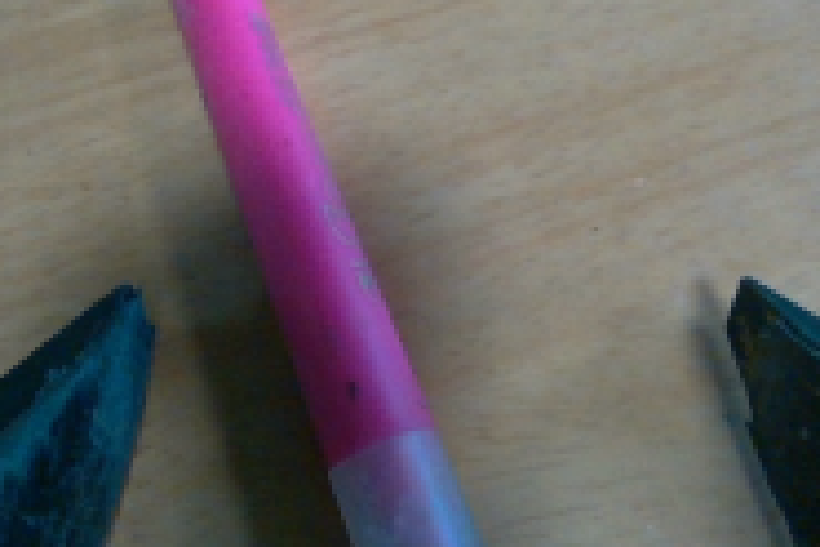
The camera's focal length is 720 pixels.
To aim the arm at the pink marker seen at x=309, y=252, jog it 18 mm to the left and 8 mm up.
